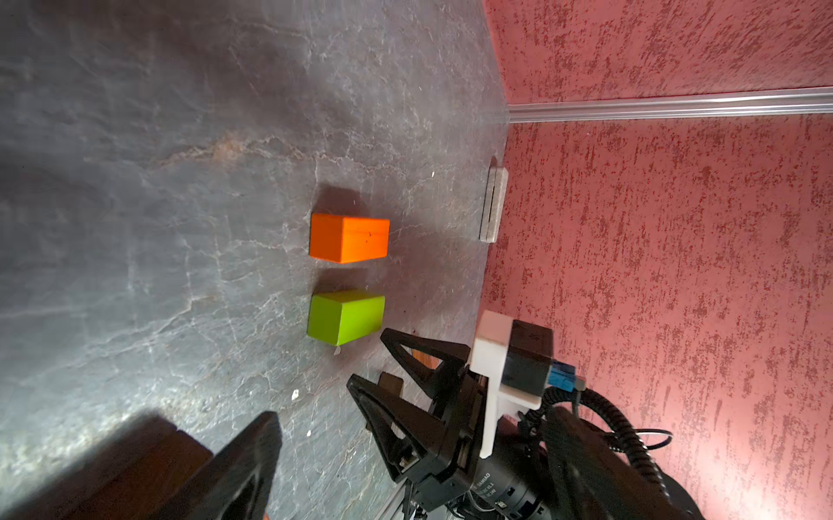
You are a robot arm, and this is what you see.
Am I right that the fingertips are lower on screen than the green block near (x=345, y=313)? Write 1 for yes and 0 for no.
1.
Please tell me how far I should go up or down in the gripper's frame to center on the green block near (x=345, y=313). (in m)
Shift 0.040 meters down.
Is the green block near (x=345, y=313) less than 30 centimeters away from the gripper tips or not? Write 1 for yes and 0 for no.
1
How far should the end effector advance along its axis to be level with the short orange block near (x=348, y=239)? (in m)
0.122 meters ahead.
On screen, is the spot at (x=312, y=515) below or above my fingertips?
In the photo, the spot at (x=312, y=515) is below the fingertips.
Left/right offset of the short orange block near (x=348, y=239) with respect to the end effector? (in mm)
Probably 44 millimeters to the left.
